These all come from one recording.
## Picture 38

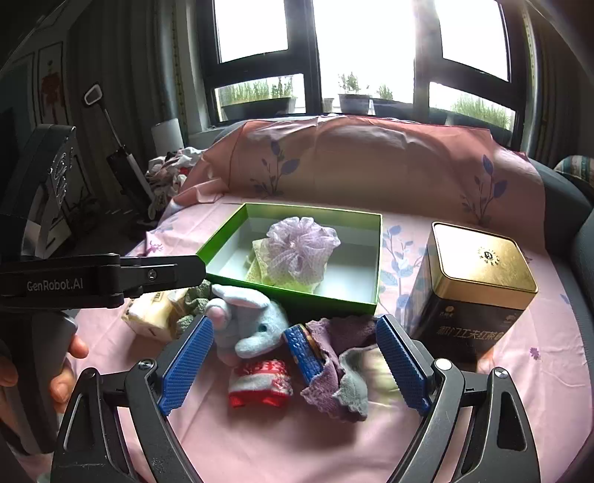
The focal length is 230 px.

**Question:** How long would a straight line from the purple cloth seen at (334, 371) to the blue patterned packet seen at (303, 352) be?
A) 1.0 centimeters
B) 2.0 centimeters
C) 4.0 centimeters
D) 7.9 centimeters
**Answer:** C)

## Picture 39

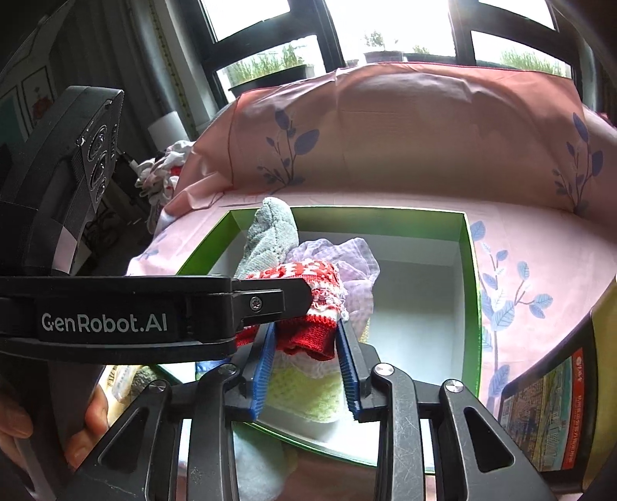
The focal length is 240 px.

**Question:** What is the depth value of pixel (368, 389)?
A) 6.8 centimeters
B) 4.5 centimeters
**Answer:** A)

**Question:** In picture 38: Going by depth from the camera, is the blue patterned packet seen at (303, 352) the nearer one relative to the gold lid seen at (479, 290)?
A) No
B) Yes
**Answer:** A)

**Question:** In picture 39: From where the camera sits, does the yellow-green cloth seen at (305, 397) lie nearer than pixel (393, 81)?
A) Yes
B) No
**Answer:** A)

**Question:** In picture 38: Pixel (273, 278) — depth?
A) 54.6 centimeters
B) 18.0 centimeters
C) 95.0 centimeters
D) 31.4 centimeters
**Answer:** D)

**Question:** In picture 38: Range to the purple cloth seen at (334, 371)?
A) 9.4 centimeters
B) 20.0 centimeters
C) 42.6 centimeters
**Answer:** B)

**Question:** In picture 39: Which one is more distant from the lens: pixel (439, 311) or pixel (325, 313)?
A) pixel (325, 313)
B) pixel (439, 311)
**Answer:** B)

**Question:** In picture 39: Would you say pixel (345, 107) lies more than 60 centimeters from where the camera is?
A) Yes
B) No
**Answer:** B)

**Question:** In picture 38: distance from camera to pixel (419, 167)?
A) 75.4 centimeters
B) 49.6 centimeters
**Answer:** B)

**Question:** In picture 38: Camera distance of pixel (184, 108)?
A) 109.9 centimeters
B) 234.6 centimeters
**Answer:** A)

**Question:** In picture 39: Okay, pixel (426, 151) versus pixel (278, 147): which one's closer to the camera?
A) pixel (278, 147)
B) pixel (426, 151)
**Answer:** B)

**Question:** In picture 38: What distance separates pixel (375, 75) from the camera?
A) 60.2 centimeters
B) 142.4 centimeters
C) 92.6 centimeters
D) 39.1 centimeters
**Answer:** C)

